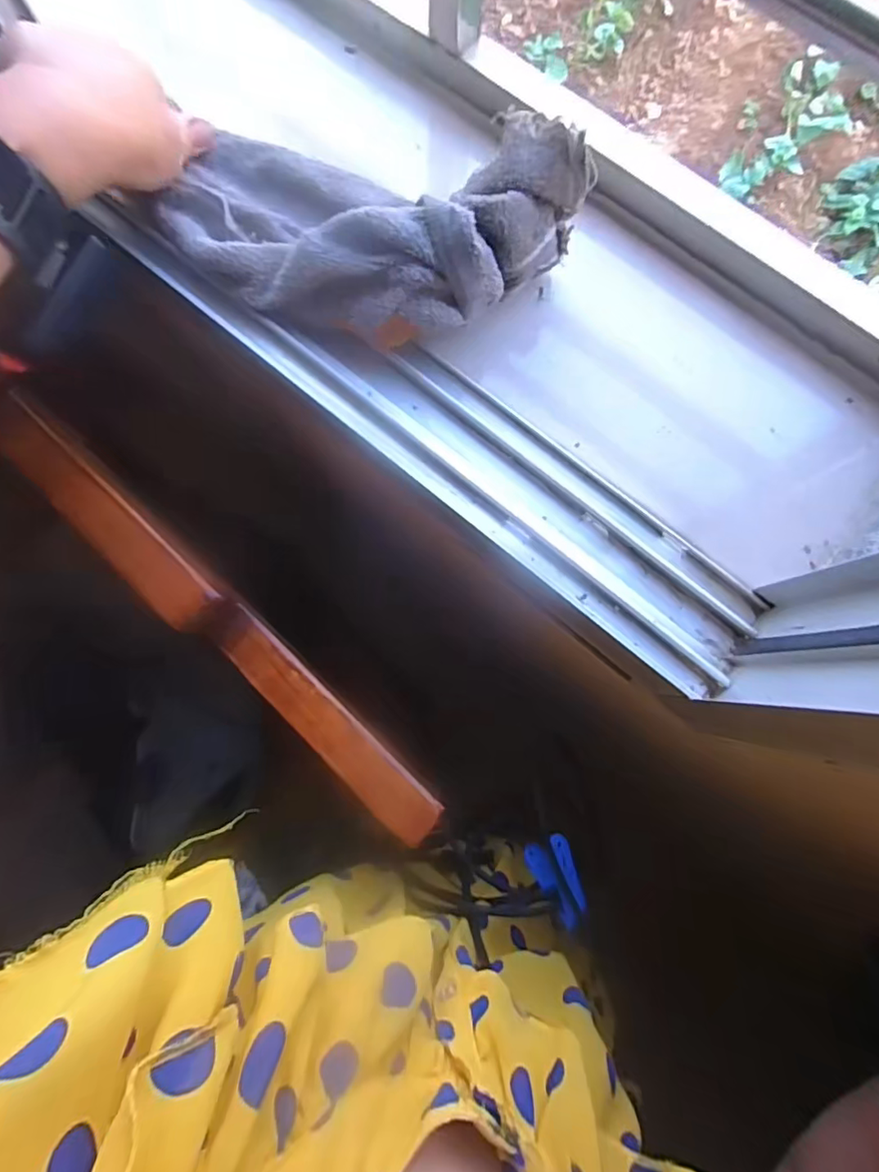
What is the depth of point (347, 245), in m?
0.28
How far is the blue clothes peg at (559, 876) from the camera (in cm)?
38.5
